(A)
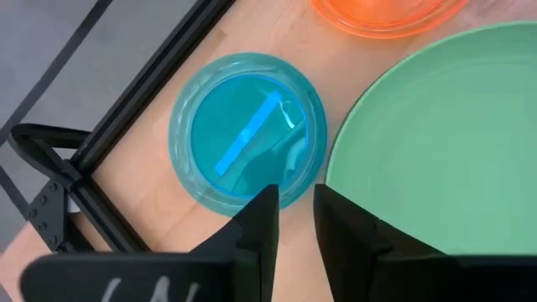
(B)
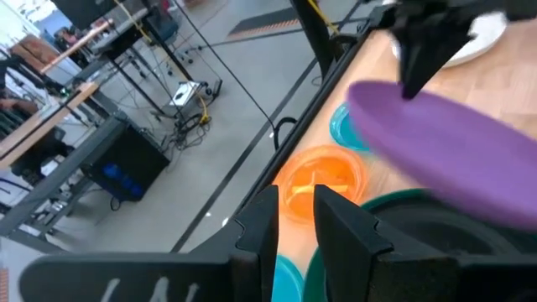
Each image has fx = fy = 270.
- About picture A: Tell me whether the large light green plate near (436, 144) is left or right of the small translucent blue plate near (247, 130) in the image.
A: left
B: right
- B
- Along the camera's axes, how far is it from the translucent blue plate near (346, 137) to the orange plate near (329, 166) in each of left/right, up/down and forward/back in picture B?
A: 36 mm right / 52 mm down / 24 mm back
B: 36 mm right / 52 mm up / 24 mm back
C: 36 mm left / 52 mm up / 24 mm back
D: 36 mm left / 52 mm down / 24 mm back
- D
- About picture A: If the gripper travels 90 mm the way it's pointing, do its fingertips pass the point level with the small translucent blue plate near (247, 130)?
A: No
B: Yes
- A
